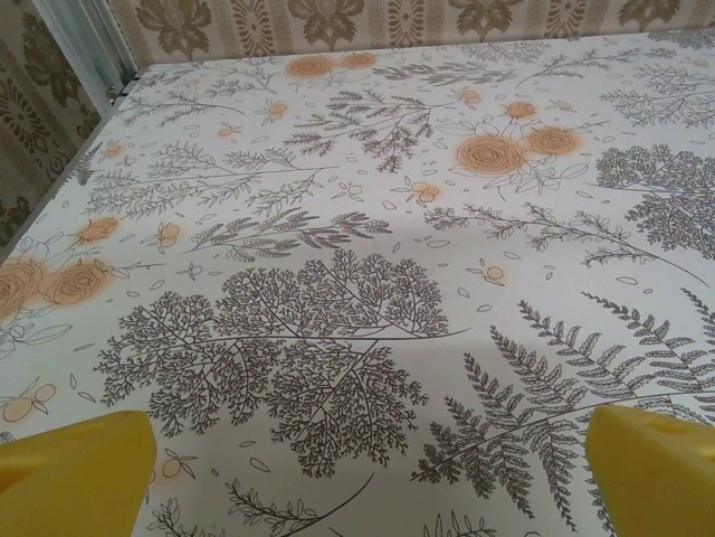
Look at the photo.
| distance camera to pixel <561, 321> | 187 mm |
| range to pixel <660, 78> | 307 mm |
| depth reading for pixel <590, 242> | 215 mm |
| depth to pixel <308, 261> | 222 mm |
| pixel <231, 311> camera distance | 205 mm |
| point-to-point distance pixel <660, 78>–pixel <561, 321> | 235 mm |
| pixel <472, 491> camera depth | 148 mm |
